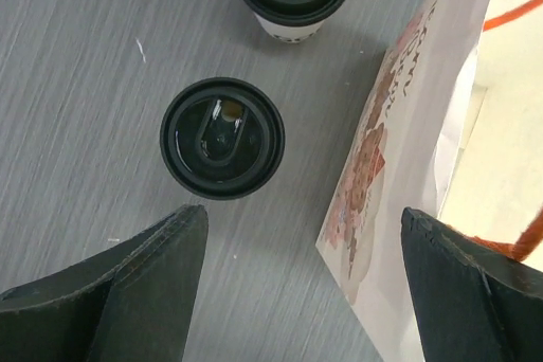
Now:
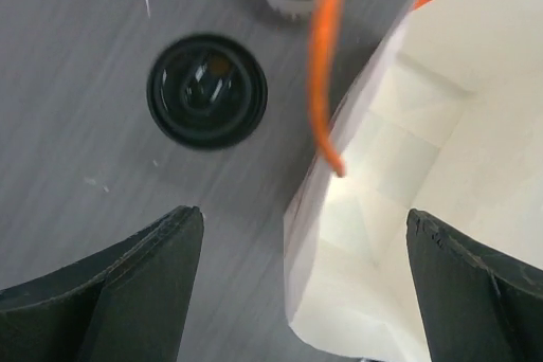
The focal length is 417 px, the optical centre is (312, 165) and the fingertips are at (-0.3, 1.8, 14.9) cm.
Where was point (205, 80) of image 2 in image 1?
[220, 129]
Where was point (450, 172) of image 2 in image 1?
[482, 175]
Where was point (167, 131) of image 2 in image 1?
[189, 186]
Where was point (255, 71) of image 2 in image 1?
[269, 109]
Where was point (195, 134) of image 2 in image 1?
[217, 186]
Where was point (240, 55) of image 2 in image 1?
[251, 96]
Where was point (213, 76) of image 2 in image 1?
[227, 124]
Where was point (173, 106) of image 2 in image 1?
[191, 161]
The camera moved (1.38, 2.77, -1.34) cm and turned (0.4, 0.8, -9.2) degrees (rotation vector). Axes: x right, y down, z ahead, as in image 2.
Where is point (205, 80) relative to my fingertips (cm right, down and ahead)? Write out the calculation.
Same point in image 1: (220, 129)
Lens distortion: small
Corrected for the turn = (220, 129) rotated by (-0.4, -0.8, 9.2) degrees = (221, 117)
Parallax in y = 117 - 80 = 37 px
Pixels from centre = 117 - 165 = -48 px
Depth = (focal length * move down - pixels from centre * move ahead) / parallax = (417 * 2.77 - (-48) * (-1.34)) / 37 = (1155.09 - 64.32) / 37 = 1090.77 / 37 = 29.5 cm
Right of the camera = (x - centre x) * depth / focal length = (205 - 312) * 29.5 / 417 = -7.6 cm
Down from the camera = (y - centre y) * depth / focal length = (80 - 165) * 29.5 / 417 = -6.0 cm
From the fingertips = (right, down, depth) - fingertips = (-7.6, -6.0, 29.5) - (-0.3, 1.8, 14.9) = (-7.3, -7.8, 14.6) cm
Would the fingertips close on that exact spot? no
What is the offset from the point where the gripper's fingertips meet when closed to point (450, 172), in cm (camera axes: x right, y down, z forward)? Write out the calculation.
Same point in image 1: (482, 175)
Lens distortion: small
Corrected for the turn = (482, 175) rotated by (-0.4, -0.8, 9.2) degrees = (471, 204)
Parallax in y = 204 - 172 = 32 px
Pixels from centre = 204 - 165 = 39 px
Depth = (focal length * move down - pixels from centre * move ahead) / parallax = (417 * 2.77 - 39 * (-1.34)) / 32 = (1155.09 - (-52.26)) / 32 = 1207.35 / 32 = 37.7 cm
Right of the camera = (x - centre x) * depth / focal length = (450 - 312) * 37.7 / 417 = 12.5 cm
Down from the camera = (y - centre y) * depth / focal length = (172 - 165) * 37.7 / 417 = 0.6 cm
From the fingertips = (right, down, depth) - fingertips = (12.5, 0.6, 37.7) - (-0.3, 1.8, 14.9) = (12.8, -1.2, 22.8) cm
Would the fingertips close on that exact spot? no
